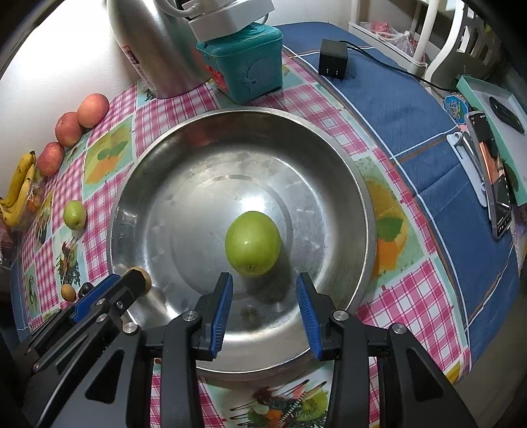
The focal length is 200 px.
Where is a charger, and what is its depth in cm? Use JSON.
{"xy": [335, 66], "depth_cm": 19.0}
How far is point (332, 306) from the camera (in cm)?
8.2
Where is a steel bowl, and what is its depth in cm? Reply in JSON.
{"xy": [224, 164], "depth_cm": 19.2}
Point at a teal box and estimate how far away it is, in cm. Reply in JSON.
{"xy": [244, 61], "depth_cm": 15.2}
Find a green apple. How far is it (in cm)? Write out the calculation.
Pixel: (253, 243)
Opposite edges: (252, 211), (252, 276)
Apparent size = 276 - 211 = 65 px
True size: about 4.6 cm
Depth = focal length * true size / apparent size = 200 * 4.6 / 65 = 14.2 cm
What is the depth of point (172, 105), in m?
0.231
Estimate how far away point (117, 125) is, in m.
0.243
